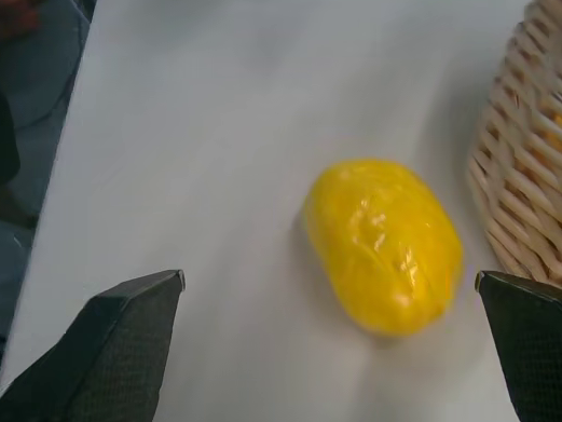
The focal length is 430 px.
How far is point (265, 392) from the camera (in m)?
0.17
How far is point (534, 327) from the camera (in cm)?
7.9
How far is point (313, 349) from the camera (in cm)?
17.9
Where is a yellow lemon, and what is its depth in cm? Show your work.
Position in the image: (385, 241)
Endpoints: (346, 161), (425, 324)
Span in the image = √((425 - 346)² + (324 - 161)²) = 181 px
Physical span ≈ 7.0 cm
Depth = focal length × physical span / span in the image = 430 × 7.0 / 181 = 16.6 cm
